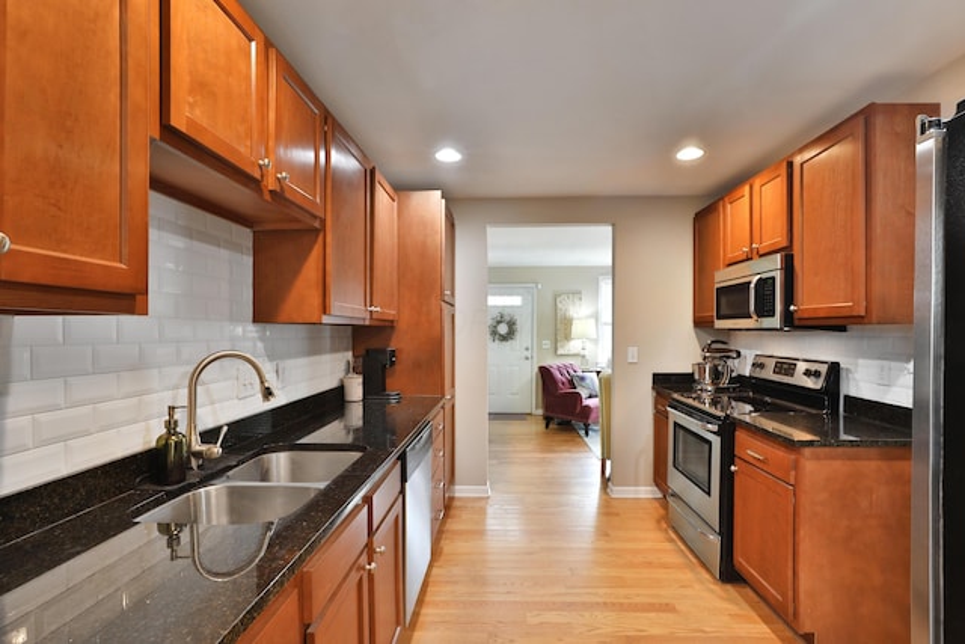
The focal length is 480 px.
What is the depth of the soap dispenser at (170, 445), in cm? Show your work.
Endpoints: (173, 405), (168, 486)
Real size ≈ 22.6 cm
Apparent size = sqrt((173 - 168)^2 + (486 - 405)^2) = 81 px
Distance from the camera = focal length * real size / apparent size = 480 * 22.6 / 81 = 133.9 cm
